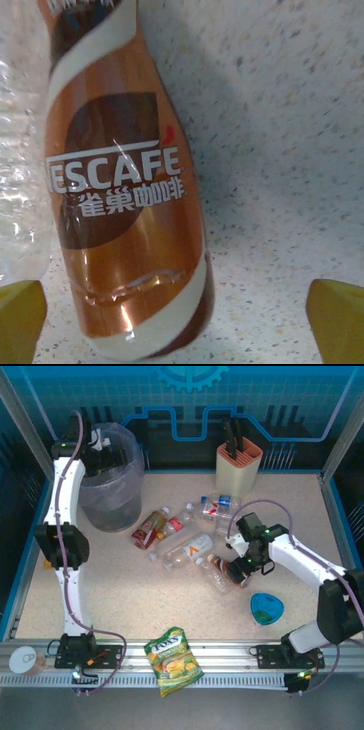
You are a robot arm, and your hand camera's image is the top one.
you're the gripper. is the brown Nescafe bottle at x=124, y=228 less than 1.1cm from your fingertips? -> no
